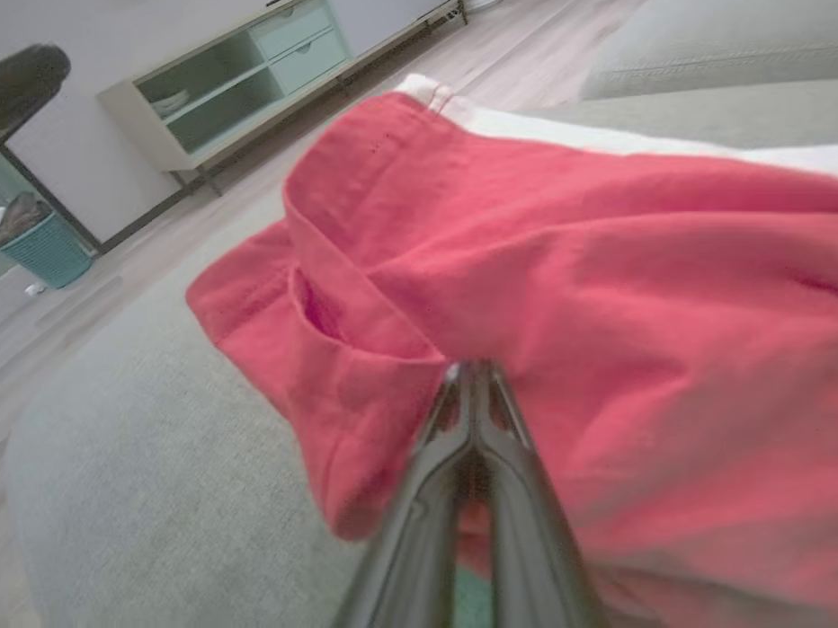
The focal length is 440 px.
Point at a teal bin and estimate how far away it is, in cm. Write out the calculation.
Location: (47, 252)
Edges: (28, 269), (75, 237)
Span in the image = sqrt((75 - 28)^2 + (269 - 237)^2) = 57 px
Actual span ≈ 21.0 cm
Distance = focal length * actual span / span in the image = 440 * 21.0 / 57 = 162.1 cm
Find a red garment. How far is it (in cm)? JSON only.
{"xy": [681, 285], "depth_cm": 9.1}
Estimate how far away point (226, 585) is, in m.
0.157
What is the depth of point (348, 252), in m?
0.127
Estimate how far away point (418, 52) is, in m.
2.599
